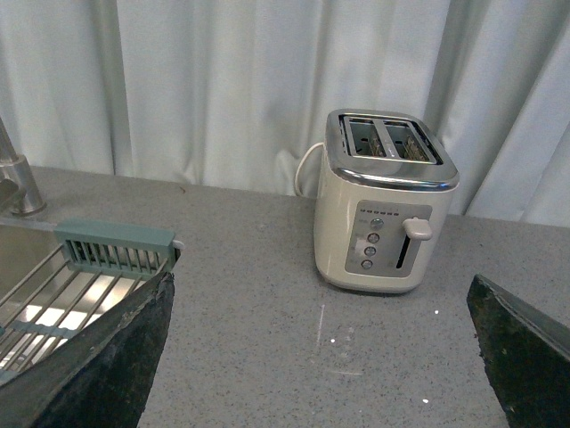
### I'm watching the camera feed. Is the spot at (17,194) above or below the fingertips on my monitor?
Above.

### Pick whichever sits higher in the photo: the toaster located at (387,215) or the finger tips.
The toaster located at (387,215).

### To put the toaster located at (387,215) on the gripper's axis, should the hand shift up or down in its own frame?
Down.

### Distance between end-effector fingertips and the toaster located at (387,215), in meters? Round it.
0.32 meters.

